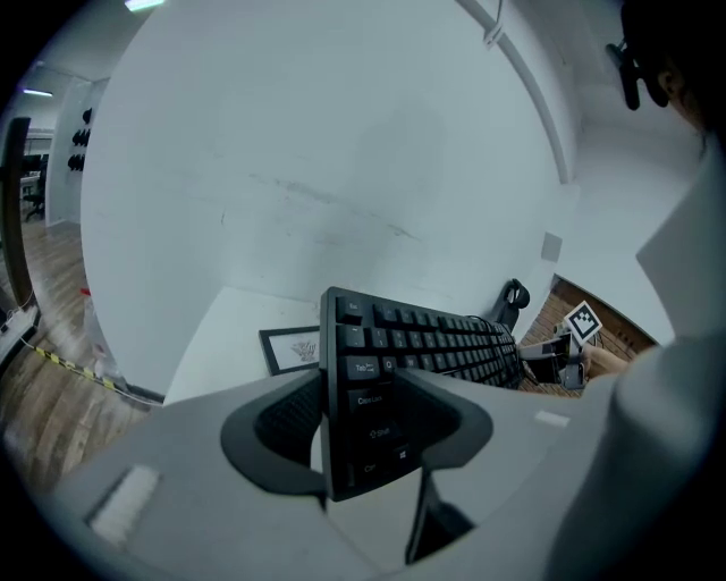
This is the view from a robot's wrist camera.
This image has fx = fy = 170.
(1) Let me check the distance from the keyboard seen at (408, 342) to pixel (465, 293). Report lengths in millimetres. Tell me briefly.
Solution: A string stretched from the keyboard seen at (408, 342) to pixel (465, 293) would measure 792 millimetres.
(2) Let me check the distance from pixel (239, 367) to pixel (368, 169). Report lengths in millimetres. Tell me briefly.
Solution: A string stretched from pixel (239, 367) to pixel (368, 169) would measure 505 millimetres.
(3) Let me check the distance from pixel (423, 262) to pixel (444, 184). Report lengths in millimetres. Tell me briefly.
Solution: A string stretched from pixel (423, 262) to pixel (444, 184) would measure 270 millimetres.
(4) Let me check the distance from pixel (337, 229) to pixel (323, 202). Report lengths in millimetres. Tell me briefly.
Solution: A string stretched from pixel (337, 229) to pixel (323, 202) would measure 77 millimetres.
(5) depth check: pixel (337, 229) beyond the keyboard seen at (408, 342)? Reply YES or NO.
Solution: YES.
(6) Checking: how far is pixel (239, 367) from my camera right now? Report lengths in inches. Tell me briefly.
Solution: The z-distance from the camera to pixel (239, 367) is 9.2 inches.
